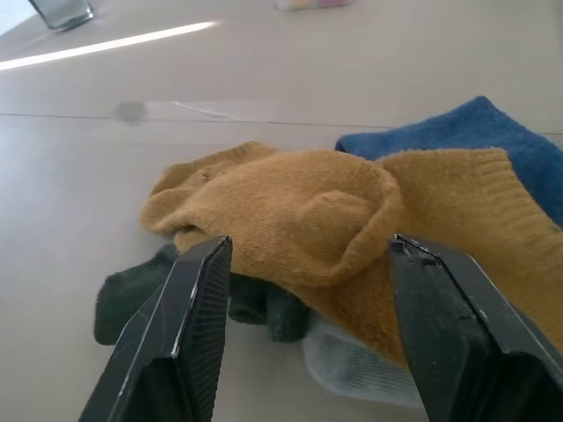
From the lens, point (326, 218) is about 12.0 centimetres away.
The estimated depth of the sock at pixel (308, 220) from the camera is 12.3 centimetres.
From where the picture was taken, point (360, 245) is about 11.0 centimetres away.
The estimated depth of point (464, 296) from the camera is 6.4 centimetres.
